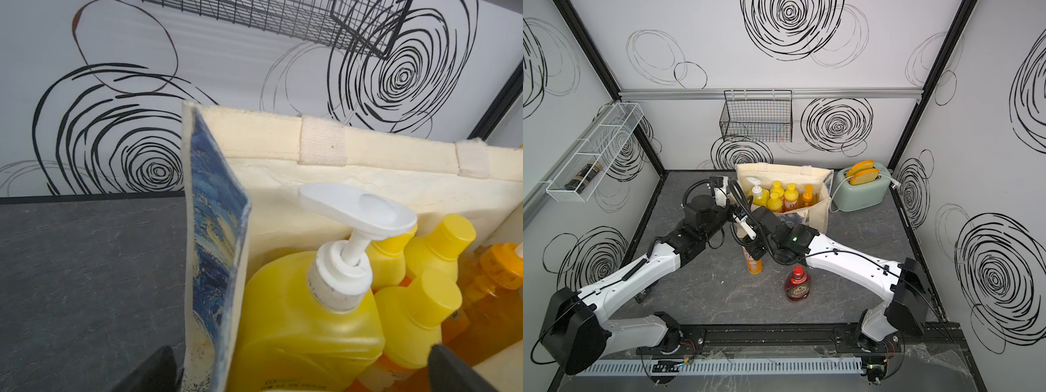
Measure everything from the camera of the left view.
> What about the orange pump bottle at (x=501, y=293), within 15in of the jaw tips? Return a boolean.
True
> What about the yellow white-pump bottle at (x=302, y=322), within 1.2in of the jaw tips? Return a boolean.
False
